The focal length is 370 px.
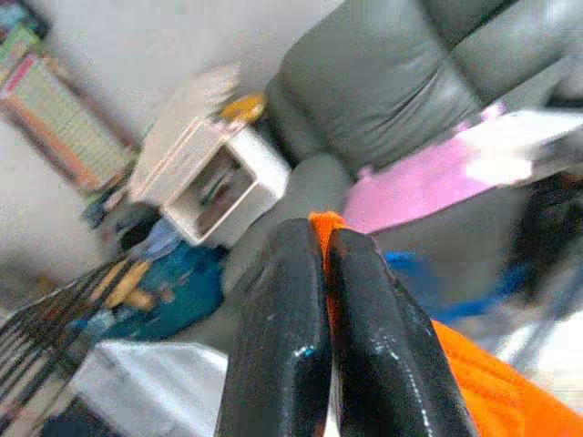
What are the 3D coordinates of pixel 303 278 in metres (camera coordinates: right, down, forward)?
(0.002, 0.011, 0.067)

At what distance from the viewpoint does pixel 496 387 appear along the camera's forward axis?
0.353ft

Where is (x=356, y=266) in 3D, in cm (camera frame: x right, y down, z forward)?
(1.2, 0.9, 7.2)

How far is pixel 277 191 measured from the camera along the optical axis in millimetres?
1213

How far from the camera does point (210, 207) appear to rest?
1.252 m

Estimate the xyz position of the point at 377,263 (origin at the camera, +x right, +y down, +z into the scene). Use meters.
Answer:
(0.017, 0.009, 0.074)

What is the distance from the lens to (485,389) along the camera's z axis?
10.7 centimetres

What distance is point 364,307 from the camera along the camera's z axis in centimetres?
6.3

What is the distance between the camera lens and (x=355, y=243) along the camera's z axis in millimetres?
81

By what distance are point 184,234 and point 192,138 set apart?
0.317m

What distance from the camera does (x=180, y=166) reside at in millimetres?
1186

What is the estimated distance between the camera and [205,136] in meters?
1.145

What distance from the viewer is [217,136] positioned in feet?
3.779
